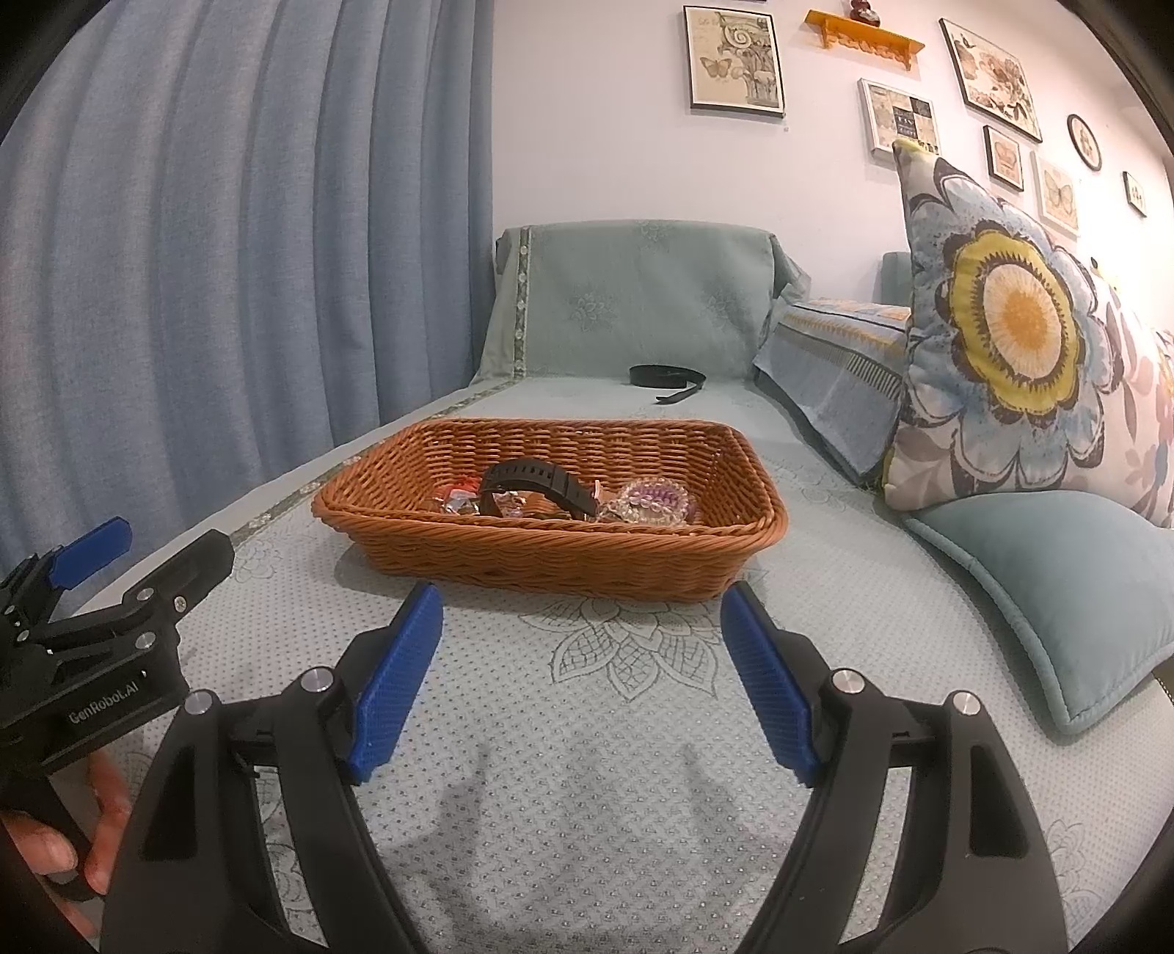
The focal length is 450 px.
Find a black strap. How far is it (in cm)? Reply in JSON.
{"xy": [646, 376], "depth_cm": 104.1}
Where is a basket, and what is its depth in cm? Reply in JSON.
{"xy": [450, 538], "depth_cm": 22.6}
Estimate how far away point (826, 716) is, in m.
0.063
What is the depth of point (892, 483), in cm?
35.4
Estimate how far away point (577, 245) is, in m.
1.128
